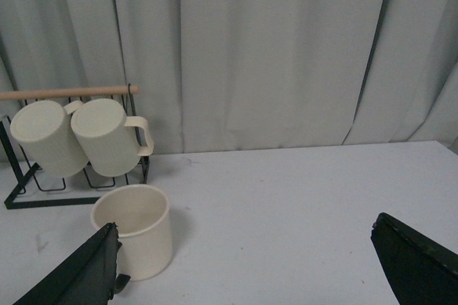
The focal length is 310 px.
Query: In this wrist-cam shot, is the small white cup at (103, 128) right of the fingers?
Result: No
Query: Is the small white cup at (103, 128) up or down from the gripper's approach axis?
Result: down
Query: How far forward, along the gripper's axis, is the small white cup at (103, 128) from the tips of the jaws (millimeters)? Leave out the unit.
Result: 304
